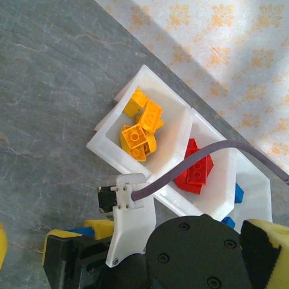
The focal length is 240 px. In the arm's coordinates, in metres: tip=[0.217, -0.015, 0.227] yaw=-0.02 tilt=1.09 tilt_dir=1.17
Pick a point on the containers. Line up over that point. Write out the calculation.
Containers: at (110, 147)
Where the gripper would land: (6, 261)
Offset right in the image ≈ 0.101 m
Offset up in the image ≈ 0.152 m
Image right, in the arm's axes = (cos(yaw), sin(yaw)) = (cos(-0.02), sin(-0.02)) = (1.000, -0.020)
Image up, in the arm's axes = (-sin(yaw), cos(yaw)) = (0.020, 1.000)
Move = offset right * image right + offset up * image up = 0.101 * (1.000, -0.020) + 0.152 * (0.020, 1.000) = (0.104, 0.150) m
Target = tip + move = (0.217, -0.015) + (0.104, 0.150) = (0.321, 0.135) m
Distance to move = sqrt(0.104^2 + 0.150^2) = 0.183 m
Lined up before the move (within 0.02 m)? 0.183 >= 0.02, so no
